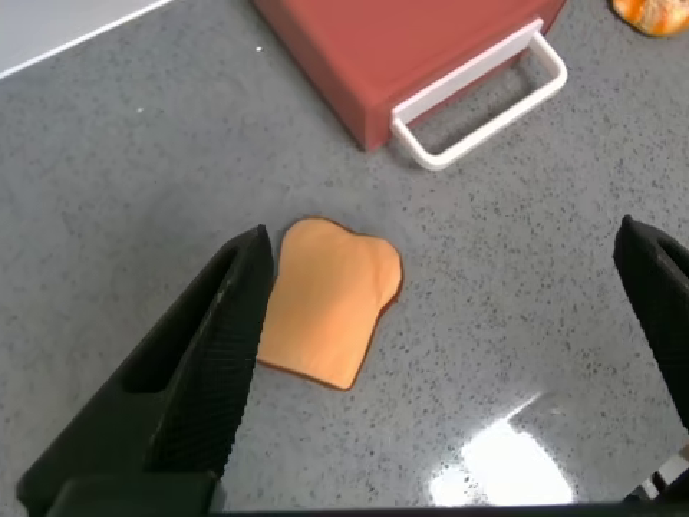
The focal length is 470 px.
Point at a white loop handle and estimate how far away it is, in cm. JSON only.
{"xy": [527, 38], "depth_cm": 37.7}
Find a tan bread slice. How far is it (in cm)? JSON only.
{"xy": [339, 270], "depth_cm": 34.6}
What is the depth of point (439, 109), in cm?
40.4
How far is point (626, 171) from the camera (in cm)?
41.2
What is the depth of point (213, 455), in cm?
8.2
